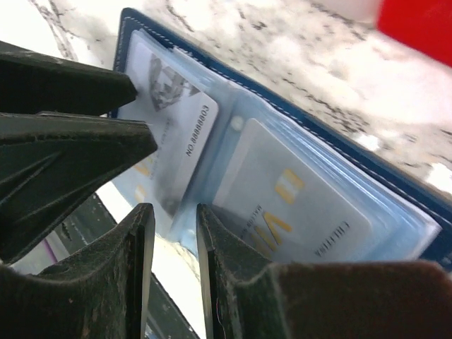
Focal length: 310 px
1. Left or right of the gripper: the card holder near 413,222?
I'd say right.
